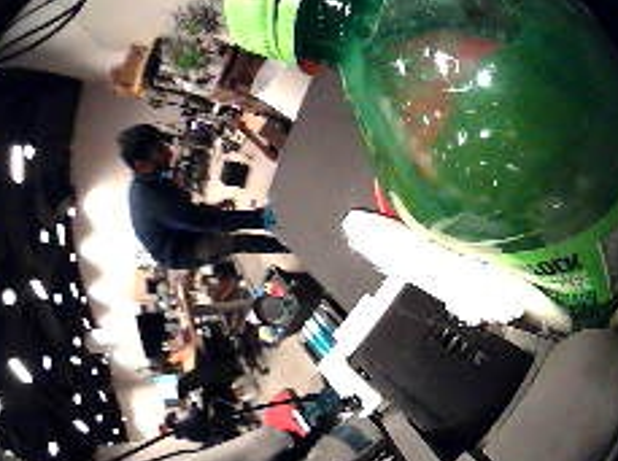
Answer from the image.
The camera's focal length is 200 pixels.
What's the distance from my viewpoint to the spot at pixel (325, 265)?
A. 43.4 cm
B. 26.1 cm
A.
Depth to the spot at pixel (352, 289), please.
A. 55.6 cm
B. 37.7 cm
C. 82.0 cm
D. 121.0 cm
B.
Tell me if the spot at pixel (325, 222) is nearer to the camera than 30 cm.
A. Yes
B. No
B.
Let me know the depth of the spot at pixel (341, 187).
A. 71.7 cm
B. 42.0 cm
B.
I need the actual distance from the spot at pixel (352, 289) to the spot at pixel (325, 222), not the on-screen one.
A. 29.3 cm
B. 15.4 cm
B.
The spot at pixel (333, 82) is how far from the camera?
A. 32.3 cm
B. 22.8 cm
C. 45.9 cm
C.
